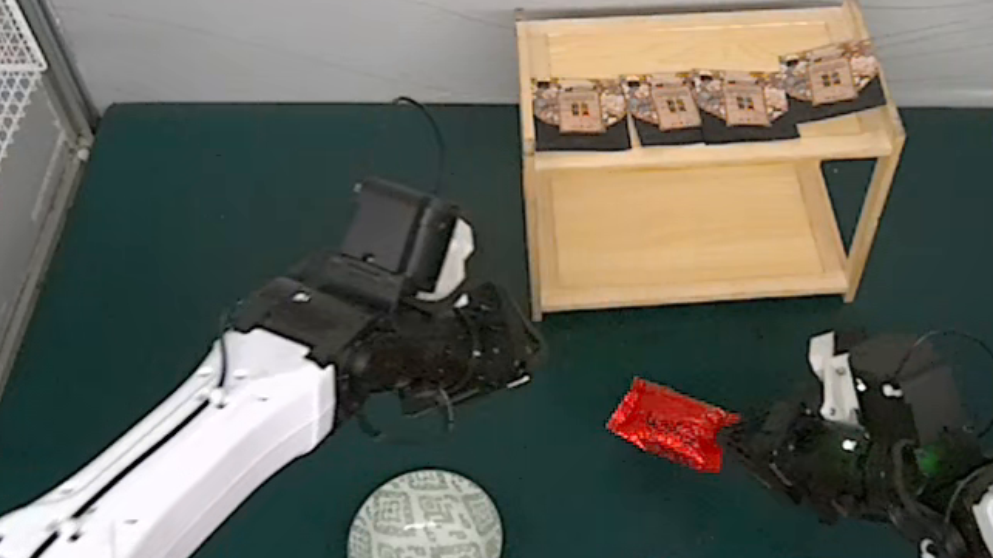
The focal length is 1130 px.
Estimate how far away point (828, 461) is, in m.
0.816
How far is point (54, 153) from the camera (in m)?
1.234
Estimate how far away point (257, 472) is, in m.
0.552
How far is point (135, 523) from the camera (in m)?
0.480
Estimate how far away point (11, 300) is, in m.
1.137
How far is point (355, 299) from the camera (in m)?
0.672
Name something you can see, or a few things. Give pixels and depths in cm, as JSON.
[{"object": "wooden two-tier shelf", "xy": [780, 221], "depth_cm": 112.4}]
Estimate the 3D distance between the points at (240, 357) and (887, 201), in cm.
59.1
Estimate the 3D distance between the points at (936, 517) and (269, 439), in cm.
42.2
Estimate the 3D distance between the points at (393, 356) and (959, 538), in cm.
37.0
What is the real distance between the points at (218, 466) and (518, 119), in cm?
46.3
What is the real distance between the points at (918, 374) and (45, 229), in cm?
91.7
